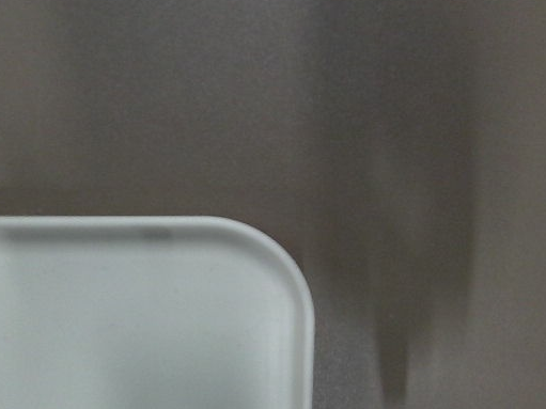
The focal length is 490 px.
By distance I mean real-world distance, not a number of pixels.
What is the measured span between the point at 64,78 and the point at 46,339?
0.285ft

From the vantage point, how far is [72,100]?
0.15 m

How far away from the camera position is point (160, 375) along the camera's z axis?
169mm

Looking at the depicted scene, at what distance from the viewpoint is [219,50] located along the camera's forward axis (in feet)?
0.51

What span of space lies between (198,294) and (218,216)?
0.090ft

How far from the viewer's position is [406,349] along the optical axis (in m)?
0.17

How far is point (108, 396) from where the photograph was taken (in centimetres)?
16.9

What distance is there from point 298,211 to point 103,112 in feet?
0.23

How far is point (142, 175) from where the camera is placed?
6.27 inches

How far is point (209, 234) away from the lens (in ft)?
0.53

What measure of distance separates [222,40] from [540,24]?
9.9 centimetres

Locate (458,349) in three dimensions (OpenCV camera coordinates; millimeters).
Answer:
(65, 51, 172)

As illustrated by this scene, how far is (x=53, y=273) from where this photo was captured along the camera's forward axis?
16.3 centimetres

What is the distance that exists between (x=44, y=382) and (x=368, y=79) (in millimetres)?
149

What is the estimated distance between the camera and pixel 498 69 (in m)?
0.16

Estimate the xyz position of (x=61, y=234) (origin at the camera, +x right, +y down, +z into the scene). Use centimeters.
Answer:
(-7.0, 1.0, 16.1)

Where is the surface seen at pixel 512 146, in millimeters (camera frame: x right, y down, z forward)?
(78, -19, 163)
